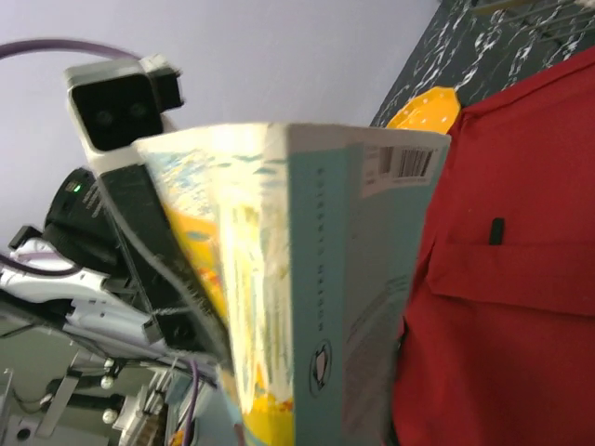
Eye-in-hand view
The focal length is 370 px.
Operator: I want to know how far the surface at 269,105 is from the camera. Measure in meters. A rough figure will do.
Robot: 0.77
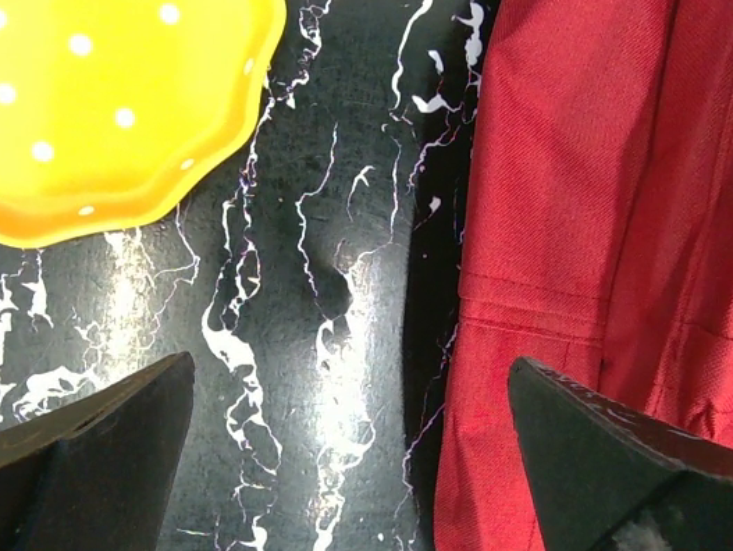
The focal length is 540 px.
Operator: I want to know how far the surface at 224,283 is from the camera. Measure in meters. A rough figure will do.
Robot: 0.25
